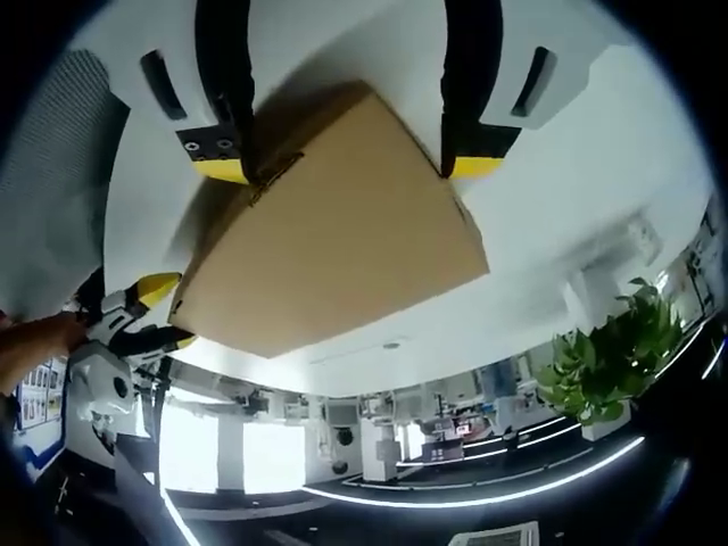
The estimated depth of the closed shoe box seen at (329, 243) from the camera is 5.5 in.
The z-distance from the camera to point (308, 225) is 5.1 in.
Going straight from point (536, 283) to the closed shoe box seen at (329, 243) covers 16.4 in.
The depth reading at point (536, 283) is 14.1 in.
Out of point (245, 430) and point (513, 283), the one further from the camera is point (245, 430).
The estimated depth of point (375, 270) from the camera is 6.3 in.
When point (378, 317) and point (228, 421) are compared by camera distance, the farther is point (228, 421).
